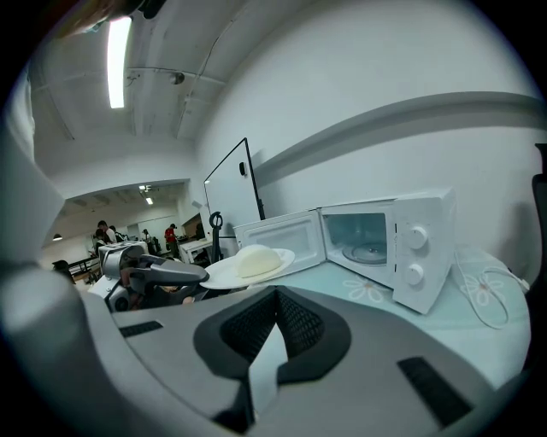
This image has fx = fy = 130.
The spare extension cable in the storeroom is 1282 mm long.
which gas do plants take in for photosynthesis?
Carbon dioxide
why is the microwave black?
It isn't black, the microwave is white.
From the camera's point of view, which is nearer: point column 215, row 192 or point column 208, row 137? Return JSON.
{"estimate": "point column 215, row 192"}
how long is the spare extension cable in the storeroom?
The spare extension cable is 1282 mm long.
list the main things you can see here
A gripper, a white microwave with its door open, a white plate with a pale domed item on it, a table with a light cloth, a whiteboard and some people in the background.
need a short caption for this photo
A wrist camera view of a gripper near an open microwave in a white-walled room.
